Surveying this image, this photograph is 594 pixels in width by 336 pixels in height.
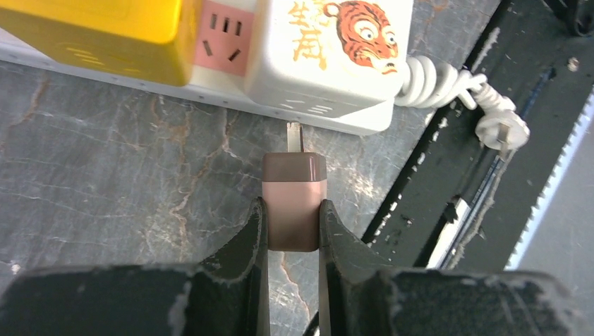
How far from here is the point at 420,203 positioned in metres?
0.221

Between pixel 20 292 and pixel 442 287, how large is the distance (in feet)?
0.152

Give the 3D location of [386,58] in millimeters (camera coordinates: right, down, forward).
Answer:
(33, -41, 113)

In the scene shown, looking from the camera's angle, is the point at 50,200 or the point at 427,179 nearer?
the point at 50,200

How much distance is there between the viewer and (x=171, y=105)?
17.6 centimetres

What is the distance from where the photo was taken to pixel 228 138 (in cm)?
18.5

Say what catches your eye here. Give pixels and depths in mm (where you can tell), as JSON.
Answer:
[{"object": "free pink socket", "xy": [225, 38], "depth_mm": 155}, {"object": "brownish-pink plug", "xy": [294, 203], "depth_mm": 132}, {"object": "white tiger cube adapter", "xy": [329, 48], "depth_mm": 107}, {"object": "yellow cube", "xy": [89, 34], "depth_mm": 93}, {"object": "white power strip", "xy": [103, 77]}]

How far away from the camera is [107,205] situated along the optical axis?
168 mm

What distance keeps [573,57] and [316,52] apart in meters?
0.282

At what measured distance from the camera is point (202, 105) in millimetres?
181

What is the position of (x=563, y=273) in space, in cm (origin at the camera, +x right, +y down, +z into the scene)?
(23.0, 9.1, 25.7)

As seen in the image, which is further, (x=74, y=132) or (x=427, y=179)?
(x=427, y=179)

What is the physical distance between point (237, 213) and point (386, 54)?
0.403ft

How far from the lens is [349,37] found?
109 millimetres

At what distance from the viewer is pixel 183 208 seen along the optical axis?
17.8cm

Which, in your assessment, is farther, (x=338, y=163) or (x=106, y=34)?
(x=338, y=163)

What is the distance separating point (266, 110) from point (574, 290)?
308 millimetres

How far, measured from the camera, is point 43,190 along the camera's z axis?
0.160 meters
